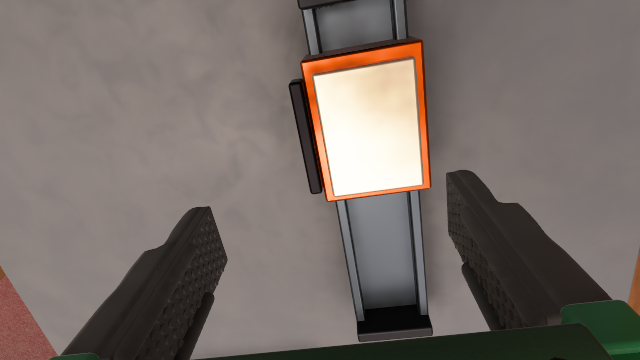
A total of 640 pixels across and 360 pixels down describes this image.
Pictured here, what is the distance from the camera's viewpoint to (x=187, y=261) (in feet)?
0.396

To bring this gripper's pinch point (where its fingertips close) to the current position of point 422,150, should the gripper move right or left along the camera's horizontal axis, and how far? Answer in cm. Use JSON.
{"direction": "right", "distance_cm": 5.8}

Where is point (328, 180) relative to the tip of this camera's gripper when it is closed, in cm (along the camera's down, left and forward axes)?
(-1.6, -0.1, 7.9)

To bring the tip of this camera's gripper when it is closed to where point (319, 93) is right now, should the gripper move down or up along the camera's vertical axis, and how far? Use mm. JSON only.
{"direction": "up", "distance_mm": 64}

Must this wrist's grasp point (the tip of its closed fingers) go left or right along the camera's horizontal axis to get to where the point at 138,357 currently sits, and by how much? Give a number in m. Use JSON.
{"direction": "left", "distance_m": 0.050}

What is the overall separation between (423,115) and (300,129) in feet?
0.235

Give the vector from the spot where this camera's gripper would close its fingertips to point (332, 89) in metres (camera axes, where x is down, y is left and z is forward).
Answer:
(-0.066, -0.003, 0.048)

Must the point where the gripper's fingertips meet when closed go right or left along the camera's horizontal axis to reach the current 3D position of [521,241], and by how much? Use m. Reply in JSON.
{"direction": "right", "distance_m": 0.048}

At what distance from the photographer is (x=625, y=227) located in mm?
289

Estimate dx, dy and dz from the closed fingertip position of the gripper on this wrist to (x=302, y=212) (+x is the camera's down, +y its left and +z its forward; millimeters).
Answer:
(10, 18, 144)

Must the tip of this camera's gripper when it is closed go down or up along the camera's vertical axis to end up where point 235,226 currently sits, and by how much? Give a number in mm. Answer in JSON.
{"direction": "down", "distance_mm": 22}

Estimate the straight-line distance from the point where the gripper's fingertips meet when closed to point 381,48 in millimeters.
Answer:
103

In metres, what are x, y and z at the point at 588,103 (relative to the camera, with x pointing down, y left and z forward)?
(-0.052, -0.184, 0.251)

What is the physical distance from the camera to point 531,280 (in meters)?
0.084

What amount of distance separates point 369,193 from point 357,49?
8.7cm

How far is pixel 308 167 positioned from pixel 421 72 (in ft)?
0.275

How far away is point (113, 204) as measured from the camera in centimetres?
30.2

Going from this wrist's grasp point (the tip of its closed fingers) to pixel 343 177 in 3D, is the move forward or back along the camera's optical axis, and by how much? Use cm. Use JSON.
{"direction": "forward", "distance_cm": 6.9}

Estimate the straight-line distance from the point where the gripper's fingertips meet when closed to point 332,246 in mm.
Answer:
162

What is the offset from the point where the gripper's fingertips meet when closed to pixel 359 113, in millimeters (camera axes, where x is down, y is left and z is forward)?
(-53, -18, 53)
